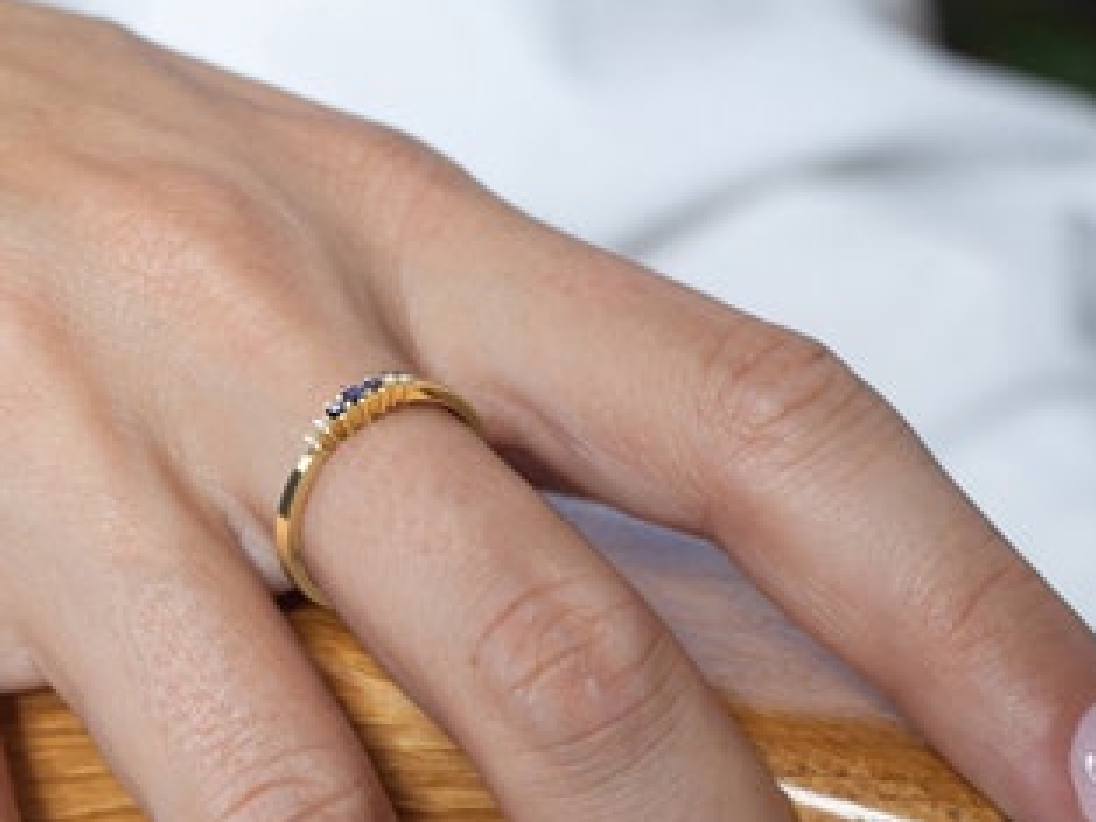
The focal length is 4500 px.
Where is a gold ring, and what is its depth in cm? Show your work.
Location: (334, 435)
Endpoints: (278, 564), (414, 376)
Size in pixels = √((414 − 278)² + (564 − 376)²) = 232 px
Actual size ≈ 1.9 cm
Depth = focal length × actual size / size in pixels = 4500 × 1.9 / 232 = 36.9 cm
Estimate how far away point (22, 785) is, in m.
0.372
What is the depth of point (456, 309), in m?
0.385
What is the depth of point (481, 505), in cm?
36.0
